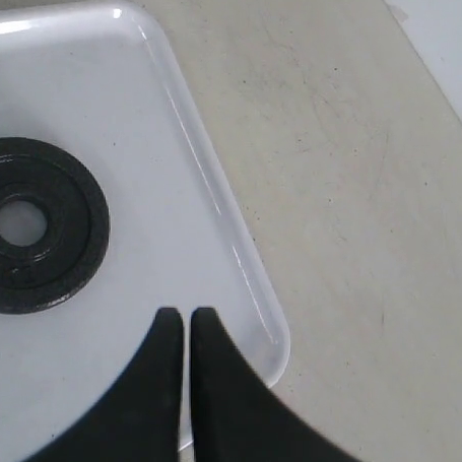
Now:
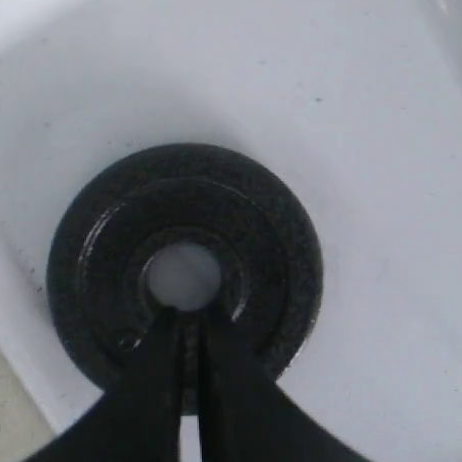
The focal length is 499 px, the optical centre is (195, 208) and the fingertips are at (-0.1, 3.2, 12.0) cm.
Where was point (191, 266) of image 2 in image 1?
[25, 219]
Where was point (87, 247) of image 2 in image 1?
out of view
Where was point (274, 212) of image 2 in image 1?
[87, 185]
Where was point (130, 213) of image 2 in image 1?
out of view
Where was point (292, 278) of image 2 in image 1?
[93, 227]
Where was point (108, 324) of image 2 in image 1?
out of view
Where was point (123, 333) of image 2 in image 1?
out of view
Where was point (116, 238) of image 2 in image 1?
out of view
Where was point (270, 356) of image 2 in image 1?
[73, 275]
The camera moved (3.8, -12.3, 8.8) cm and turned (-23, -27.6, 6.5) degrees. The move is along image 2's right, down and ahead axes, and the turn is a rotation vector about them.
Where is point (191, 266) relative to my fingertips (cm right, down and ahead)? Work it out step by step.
In image 1: (25, 219)
Lens distortion: small
Corrected for the turn = (25, 219) rotated by (23, 27.6, -6.5) degrees = (262, 16)
Parallax in y = 16 - 266 = -250 px
Pixels from centre = 16 - 208 = -192 px
Depth = (focal length · move down - pixels from centre · move ahead) / parallax = (499 · (-12.3) - (-192) · 8.8) / (-250) = (-6137.7 - (-1689.6)) / (-250) = -4448.1 / (-250) = 17.8 cm
Right of the camera = (x - centre x) · depth / focal length = (191 - 195) · 17.8 / 499 = -0.1 cm
Down from the camera = (y - centre y) · depth / focal length = (266 - 208) · 17.8 / 499 = 2.1 cm
From the fingertips = (right, down, depth) - fingertips = (-0.1, 2.1, 17.8) - (-0.1, 3.2, 12.0) = (0.0, -1.1, 5.8) cm
Between the fingers? no
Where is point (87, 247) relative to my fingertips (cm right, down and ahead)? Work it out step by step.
In image 1: out of view, so can't triangulate
Depth by eye ≈ 16.5 cm
Right of the camera = (x - centre x) · depth / focal length = (87 - 195) · 16.5 / 499 = -3.6 cm
Down from the camera = (y - centre y) · depth / focal length = (247 - 208) · 16.5 / 499 = 1.3 cm
From the fingertips = (right, down, depth) - fingertips = (-3.6, 1.3, 16.5) - (-0.1, 3.2, 12.0) = (-3.5, -1.9, 4.5) cm
Between the fingers? no
